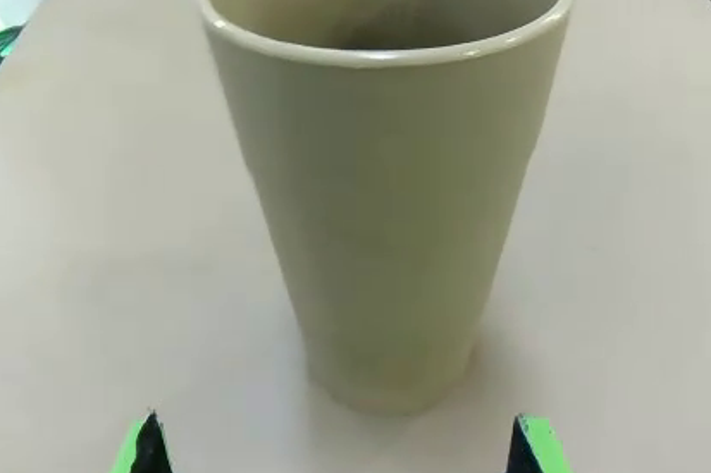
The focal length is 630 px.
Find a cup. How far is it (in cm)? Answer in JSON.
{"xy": [389, 152], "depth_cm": 12.6}
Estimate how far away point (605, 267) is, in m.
0.27
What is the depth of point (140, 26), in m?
0.45
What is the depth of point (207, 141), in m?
0.35
